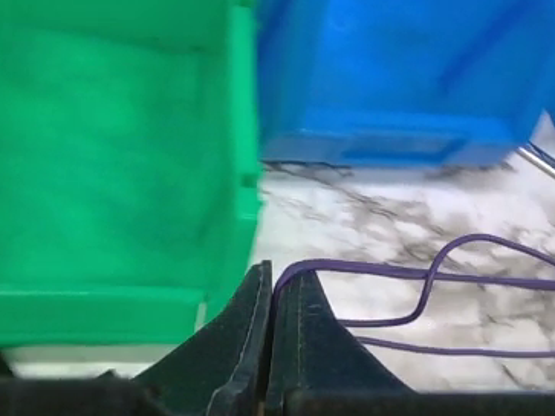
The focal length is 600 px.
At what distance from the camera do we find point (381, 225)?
342 mm

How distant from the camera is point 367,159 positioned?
32.5 cm

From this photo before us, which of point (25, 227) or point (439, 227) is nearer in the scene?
point (25, 227)

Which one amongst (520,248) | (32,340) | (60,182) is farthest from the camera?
(520,248)

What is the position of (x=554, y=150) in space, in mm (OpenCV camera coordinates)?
(195, -40, 410)

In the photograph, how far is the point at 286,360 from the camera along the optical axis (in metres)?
0.087

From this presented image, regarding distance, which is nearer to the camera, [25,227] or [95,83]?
[25,227]

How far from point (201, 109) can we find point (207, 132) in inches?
1.25

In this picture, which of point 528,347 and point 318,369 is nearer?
point 318,369

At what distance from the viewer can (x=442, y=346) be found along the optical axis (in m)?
0.325

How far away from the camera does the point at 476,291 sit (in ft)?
1.133

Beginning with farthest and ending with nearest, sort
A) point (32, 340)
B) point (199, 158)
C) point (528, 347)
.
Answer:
point (528, 347)
point (199, 158)
point (32, 340)

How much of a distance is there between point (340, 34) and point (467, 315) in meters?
0.192

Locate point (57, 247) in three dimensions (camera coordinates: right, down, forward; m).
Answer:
(-0.101, 0.018, 0.281)

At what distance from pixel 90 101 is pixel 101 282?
9.6 centimetres

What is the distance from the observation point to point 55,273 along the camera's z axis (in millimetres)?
277

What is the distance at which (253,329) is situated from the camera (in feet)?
0.328

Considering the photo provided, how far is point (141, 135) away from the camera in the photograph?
31.5 cm

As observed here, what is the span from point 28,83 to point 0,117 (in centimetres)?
2.3

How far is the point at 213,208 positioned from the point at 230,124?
43 millimetres

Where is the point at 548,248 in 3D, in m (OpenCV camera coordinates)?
(0.174, 0.026, 0.374)

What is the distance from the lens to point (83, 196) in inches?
11.57

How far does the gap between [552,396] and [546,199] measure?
1.294ft
